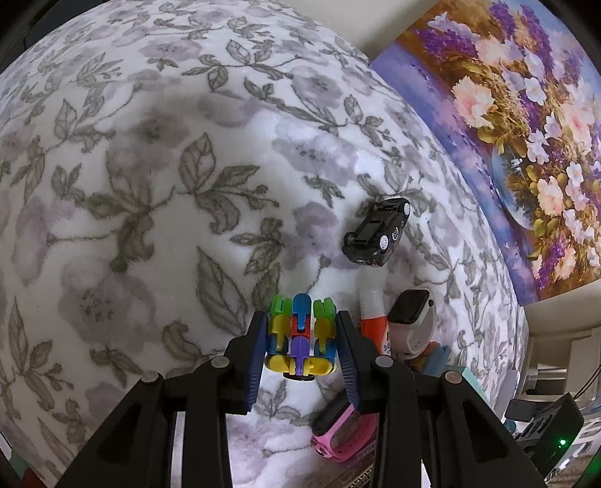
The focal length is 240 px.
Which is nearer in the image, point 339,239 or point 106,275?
point 106,275

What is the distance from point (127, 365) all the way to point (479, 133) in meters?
0.482

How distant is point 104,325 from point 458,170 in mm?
471

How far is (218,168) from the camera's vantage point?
0.502 ft

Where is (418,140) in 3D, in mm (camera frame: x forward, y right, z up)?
(276, 163, 146)

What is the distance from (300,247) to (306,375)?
0.088 meters

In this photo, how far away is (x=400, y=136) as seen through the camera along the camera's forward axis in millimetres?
258

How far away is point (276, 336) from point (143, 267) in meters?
0.089

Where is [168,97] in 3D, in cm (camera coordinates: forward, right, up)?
(14.6, -10.9, 12.5)

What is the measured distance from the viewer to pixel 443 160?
0.296 metres

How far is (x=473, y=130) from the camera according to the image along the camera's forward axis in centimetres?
26.2

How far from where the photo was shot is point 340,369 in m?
0.154

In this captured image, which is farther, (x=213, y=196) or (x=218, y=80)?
(x=218, y=80)

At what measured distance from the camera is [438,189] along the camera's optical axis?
262 mm

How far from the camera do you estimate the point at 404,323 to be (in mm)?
160

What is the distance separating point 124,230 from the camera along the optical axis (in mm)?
117

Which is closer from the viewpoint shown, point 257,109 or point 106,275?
point 106,275

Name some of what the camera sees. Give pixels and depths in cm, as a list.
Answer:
- floral blanket [127,166]: 12.5 cm
- multicoloured plastic toy [300,335]: 10.6 cm
